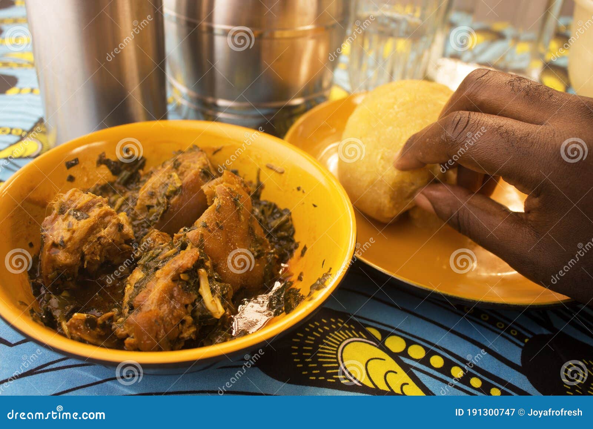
Query: which is deeper the yellow plate near x=415, y=241 or the piece of meat near x=234, y=235
A) the yellow plate
B) the piece of meat
Result: A) the yellow plate
